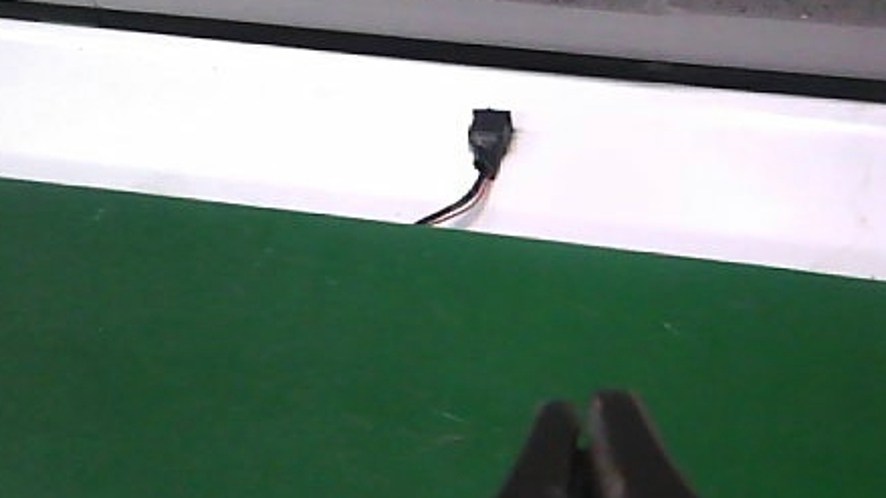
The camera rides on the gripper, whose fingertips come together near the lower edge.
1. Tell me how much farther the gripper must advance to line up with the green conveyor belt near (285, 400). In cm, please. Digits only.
20.4
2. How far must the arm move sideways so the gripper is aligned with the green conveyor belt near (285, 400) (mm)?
left: 107
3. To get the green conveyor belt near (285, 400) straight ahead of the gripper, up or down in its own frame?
down
